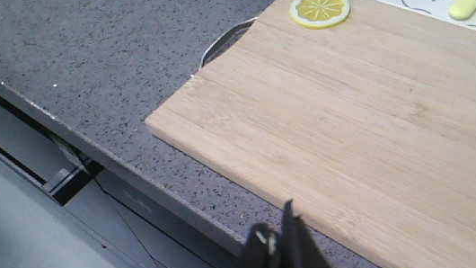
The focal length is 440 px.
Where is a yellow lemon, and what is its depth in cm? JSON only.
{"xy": [321, 9], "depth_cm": 43.5}
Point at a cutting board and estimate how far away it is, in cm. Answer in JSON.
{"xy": [406, 127], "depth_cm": 33.9}
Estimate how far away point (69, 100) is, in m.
0.411
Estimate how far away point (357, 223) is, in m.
0.293
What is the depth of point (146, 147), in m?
0.368
